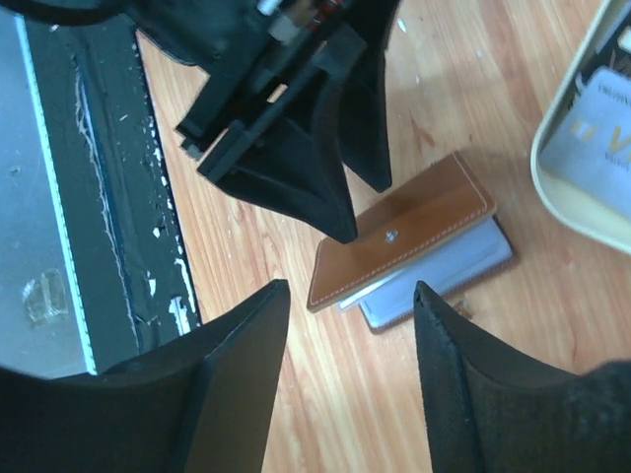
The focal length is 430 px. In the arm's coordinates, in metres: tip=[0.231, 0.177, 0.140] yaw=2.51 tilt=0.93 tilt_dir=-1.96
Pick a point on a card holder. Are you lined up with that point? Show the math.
Card holder: pixel (437, 212)
Spot straight below the gripper: (387, 279)
Error right in the picture ~ 0.021 m
Error up in the picture ~ 0.033 m
Picture right, in the arm's axes = (cos(yaw), sin(yaw)) = (cos(2.51), sin(2.51)) = (-0.807, 0.590)
Picture up, in the arm's axes = (-sin(yaw), cos(yaw)) = (-0.590, -0.807)
Move = error right * picture right + error up * picture up = 0.021 * (-0.807, 0.590) + 0.033 * (-0.590, -0.807) = (-0.036, -0.014) m
Target = tip + move = (0.231, 0.177) + (-0.036, -0.014) = (0.195, 0.163) m
Distance to move = sqrt((-0.036)**2 + (-0.014)**2) = 0.039 m
Lined up (within 0.02 m)? 0.039 >= 0.02, so no
